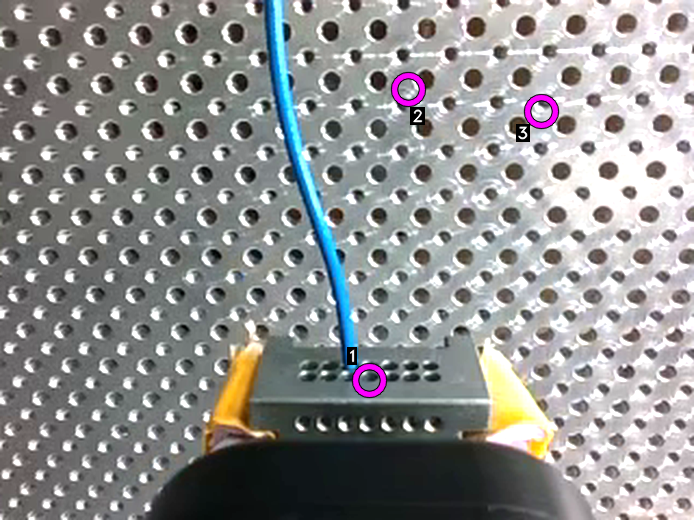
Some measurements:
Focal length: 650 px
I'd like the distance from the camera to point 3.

11.0 inches.

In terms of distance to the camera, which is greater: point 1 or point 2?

Point 2.

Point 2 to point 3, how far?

2.2 inches.

